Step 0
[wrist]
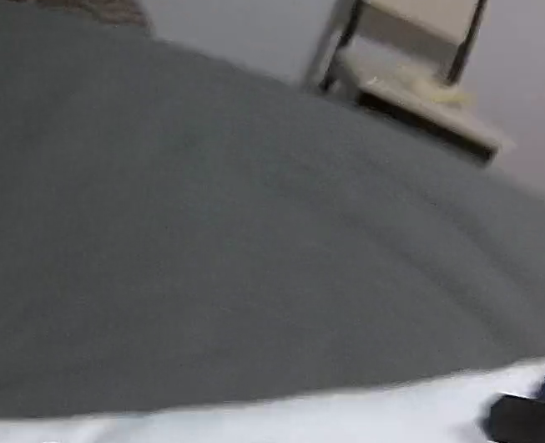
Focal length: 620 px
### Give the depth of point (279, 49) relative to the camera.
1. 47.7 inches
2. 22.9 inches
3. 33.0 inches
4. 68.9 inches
4. 68.9 inches

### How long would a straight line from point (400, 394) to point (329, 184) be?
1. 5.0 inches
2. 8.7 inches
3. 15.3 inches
2. 8.7 inches

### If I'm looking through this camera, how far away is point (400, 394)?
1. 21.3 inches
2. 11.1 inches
2. 11.1 inches

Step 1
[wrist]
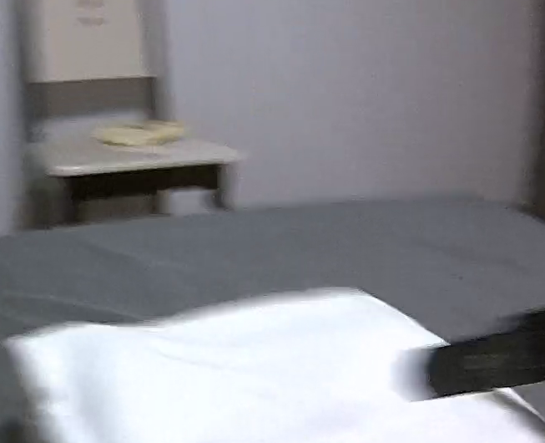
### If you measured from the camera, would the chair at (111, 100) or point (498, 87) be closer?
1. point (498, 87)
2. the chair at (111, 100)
2. the chair at (111, 100)

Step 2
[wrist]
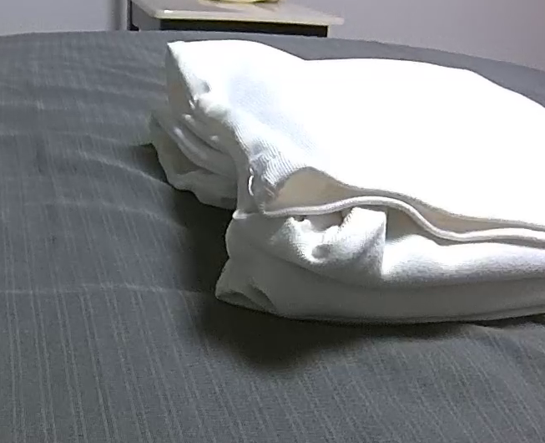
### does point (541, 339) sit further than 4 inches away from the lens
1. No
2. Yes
2. Yes

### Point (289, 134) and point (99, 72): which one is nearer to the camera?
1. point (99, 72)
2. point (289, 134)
2. point (289, 134)

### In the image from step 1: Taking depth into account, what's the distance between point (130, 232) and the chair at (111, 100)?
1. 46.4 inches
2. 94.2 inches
1. 46.4 inches

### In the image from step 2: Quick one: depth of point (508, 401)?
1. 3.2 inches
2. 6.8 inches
2. 6.8 inches

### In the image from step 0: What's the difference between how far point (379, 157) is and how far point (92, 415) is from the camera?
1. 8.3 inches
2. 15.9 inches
2. 15.9 inches

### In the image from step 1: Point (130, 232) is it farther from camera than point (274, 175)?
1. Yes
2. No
2. No

